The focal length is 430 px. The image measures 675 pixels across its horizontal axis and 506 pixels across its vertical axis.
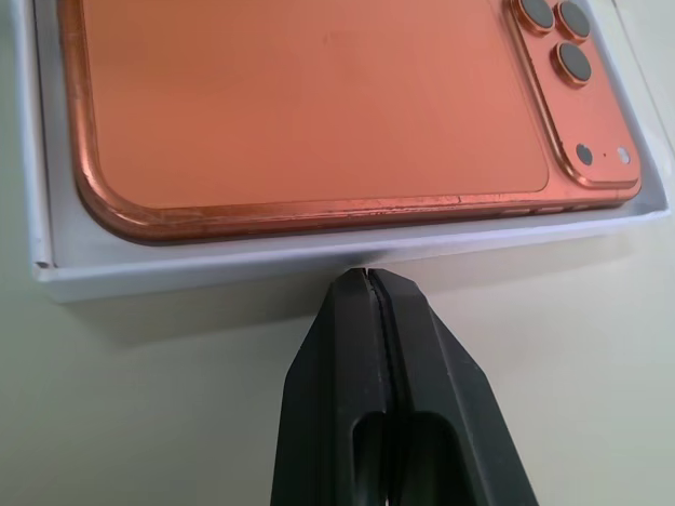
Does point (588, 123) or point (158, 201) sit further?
point (588, 123)

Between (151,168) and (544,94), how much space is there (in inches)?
4.82

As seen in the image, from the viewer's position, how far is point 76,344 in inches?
3.07

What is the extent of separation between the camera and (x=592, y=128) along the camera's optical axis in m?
0.141

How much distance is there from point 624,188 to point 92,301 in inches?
6.15

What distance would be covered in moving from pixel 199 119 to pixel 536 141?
100 millimetres

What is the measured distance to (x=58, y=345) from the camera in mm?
77

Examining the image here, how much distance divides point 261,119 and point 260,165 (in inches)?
0.42

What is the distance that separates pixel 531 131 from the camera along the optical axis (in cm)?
13.0

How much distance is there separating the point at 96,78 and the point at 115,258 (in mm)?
32

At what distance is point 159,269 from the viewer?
72 millimetres

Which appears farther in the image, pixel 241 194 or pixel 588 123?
pixel 588 123

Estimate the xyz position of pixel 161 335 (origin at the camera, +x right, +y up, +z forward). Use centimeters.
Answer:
(-3.5, -1.6, 8.3)

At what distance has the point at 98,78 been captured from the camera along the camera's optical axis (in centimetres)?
7.3

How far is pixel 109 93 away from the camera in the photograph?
73 millimetres

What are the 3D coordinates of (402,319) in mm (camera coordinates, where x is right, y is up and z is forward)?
(11, -11, 71)

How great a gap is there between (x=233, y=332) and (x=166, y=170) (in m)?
0.034

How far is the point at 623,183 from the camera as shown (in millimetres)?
138

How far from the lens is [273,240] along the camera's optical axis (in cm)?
8.5

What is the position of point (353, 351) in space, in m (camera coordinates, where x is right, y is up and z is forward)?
(0.002, -0.015, 0.065)
